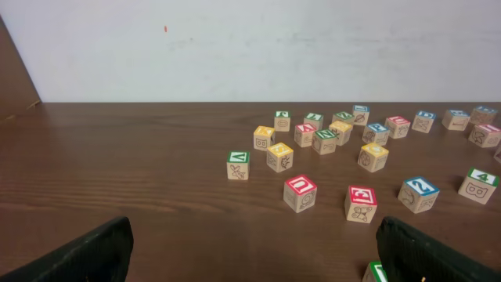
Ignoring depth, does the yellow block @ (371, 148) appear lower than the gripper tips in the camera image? No.
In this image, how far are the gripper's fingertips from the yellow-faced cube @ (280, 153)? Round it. Distance is 29 cm.
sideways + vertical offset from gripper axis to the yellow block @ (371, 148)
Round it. Move the gripper 18 cm right and 11 cm down.
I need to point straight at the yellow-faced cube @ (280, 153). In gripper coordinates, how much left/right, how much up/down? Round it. Go 4 cm right and 11 cm down.
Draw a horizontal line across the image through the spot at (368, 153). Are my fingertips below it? Yes.
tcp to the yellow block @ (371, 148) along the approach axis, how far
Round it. 27 cm in the pointing direction.
